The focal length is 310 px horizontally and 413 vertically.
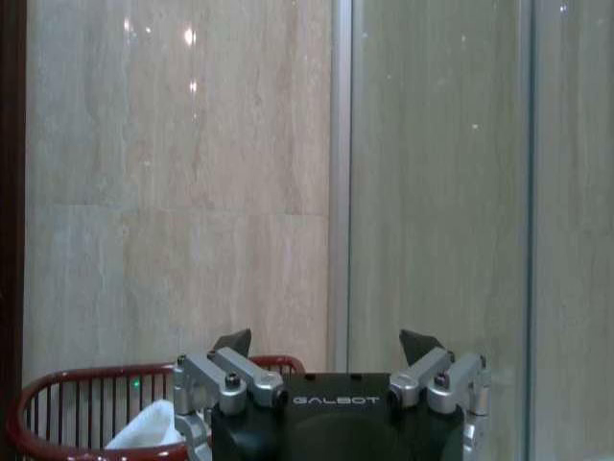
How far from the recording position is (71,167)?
0.49 metres

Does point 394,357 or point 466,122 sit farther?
point 394,357

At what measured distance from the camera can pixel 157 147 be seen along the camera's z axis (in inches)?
20.56

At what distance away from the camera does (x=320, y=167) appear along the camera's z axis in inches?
23.16

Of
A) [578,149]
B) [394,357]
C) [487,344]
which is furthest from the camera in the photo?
[394,357]

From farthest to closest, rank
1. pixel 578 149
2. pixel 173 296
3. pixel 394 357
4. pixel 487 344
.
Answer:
pixel 173 296
pixel 394 357
pixel 487 344
pixel 578 149

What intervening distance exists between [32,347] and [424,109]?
60.9cm

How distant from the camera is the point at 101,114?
19.74 inches

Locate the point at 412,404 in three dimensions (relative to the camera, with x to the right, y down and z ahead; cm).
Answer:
(4.3, 5.5, 13.6)

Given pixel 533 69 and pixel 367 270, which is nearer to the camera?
pixel 533 69

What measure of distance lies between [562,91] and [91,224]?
601 mm

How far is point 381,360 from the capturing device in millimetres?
446

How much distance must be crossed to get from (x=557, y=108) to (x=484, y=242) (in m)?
0.10

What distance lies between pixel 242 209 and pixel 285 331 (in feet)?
0.59

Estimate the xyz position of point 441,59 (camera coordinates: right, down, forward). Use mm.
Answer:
(140, -143, 343)

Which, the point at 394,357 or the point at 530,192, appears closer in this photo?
the point at 530,192

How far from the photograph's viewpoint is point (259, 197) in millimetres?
562

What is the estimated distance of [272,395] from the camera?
134 millimetres

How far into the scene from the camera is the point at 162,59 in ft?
1.73

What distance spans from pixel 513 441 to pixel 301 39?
0.55 m

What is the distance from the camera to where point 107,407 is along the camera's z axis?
0.48 metres

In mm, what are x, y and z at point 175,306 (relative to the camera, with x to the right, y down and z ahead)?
(-231, 91, 524)

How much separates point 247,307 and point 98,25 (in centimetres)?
42.0
